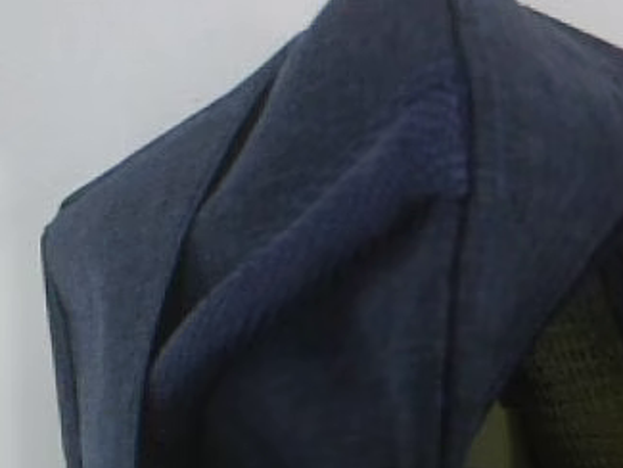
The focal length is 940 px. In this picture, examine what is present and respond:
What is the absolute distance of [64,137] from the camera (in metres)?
0.304

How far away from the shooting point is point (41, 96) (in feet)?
1.010

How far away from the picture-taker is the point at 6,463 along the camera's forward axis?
26.5 cm

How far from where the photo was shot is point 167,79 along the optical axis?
322 millimetres

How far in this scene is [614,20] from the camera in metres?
0.389

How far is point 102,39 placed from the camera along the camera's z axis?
0.321 m

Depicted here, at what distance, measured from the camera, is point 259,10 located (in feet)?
1.124

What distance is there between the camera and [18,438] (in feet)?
0.878

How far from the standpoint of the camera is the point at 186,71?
0.325 metres
